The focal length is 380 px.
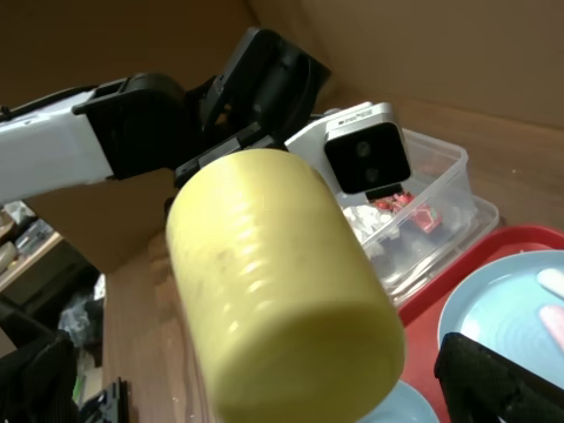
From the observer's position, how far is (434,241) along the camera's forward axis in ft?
1.569

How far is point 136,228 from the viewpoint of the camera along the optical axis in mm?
953

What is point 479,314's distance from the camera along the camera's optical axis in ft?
1.321

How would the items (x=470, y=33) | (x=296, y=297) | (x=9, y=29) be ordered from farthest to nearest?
(x=9, y=29) > (x=470, y=33) > (x=296, y=297)

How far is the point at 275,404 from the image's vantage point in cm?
11.2

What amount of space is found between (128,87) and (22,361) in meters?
0.222

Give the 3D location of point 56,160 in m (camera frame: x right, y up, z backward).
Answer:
(-0.156, 0.035, -0.253)

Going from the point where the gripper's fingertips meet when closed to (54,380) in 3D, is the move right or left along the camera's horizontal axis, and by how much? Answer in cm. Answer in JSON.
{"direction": "left", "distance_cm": 4.5}

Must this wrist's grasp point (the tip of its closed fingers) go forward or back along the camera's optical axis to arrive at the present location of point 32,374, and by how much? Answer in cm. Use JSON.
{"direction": "back", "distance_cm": 2.1}

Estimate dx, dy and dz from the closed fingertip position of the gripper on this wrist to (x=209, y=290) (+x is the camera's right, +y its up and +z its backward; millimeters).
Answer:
(-16, 10, -20)

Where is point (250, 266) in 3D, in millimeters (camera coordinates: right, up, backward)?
(-9, -16, -112)

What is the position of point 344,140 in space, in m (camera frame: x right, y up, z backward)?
(0.034, 0.039, -0.210)

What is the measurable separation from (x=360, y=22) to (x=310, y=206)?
68.2 centimetres

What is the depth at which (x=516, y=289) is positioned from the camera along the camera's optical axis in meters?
0.400

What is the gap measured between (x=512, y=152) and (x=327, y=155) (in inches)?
16.95

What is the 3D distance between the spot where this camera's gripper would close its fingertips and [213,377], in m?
0.026

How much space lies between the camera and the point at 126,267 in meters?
0.925

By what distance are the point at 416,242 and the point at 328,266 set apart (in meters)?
0.376

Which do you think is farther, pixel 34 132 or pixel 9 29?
pixel 9 29

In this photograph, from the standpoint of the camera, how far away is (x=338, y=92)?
37.07 inches

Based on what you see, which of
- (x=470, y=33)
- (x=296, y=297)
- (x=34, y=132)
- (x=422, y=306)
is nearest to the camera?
(x=296, y=297)

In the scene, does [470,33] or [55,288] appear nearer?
[470,33]

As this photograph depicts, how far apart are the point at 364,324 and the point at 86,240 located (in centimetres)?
94.2

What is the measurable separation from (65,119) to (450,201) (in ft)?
1.305

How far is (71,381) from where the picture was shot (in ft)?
0.296

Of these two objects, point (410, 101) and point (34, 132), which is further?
point (410, 101)

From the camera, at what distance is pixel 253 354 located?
10.4 cm
